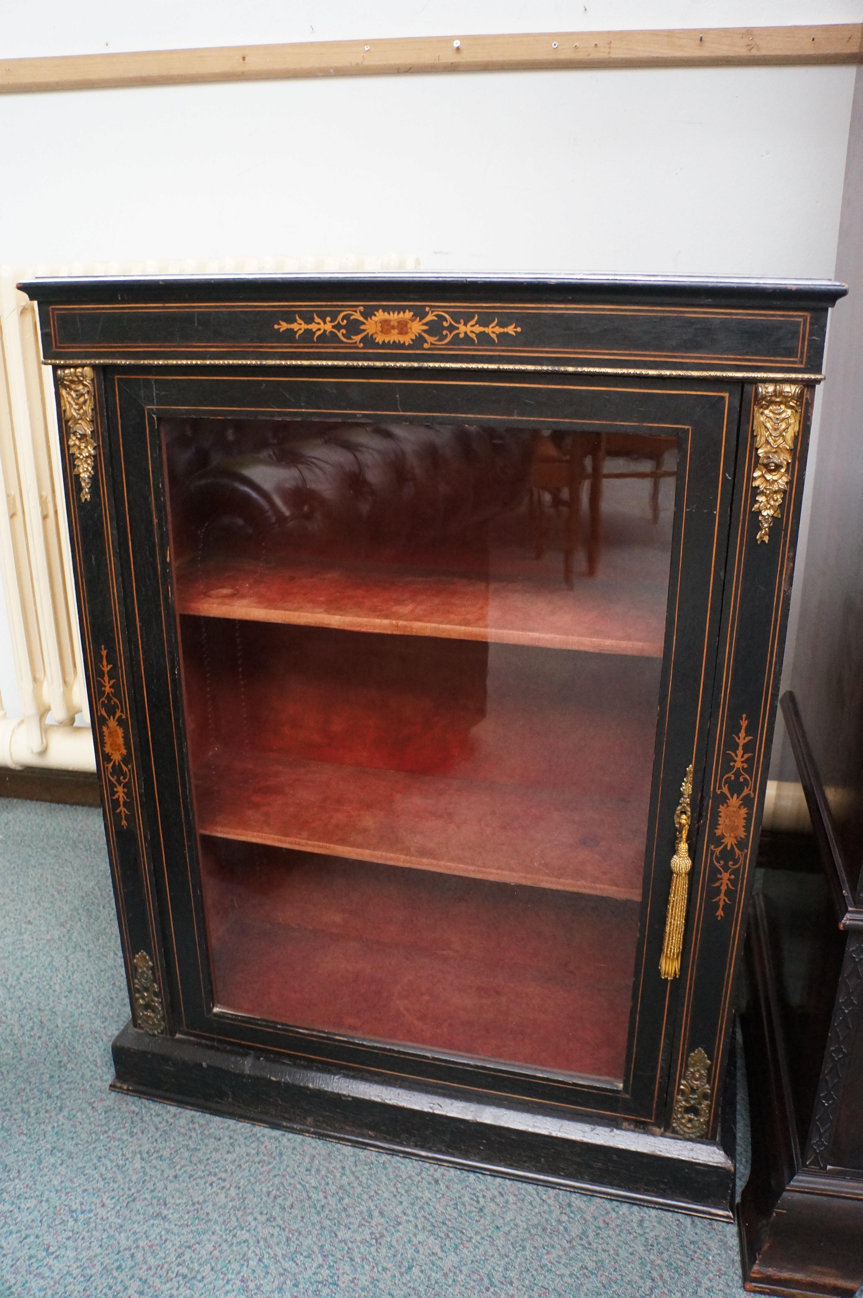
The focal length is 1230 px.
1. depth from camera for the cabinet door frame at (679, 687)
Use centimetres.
122.7
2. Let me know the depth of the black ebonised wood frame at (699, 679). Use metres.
1.217
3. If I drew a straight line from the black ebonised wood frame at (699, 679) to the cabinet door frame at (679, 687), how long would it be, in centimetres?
2.3
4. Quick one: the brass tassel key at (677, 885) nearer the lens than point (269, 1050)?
Yes
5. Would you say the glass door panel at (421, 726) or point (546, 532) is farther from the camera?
glass door panel at (421, 726)
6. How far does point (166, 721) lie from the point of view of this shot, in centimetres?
137.8
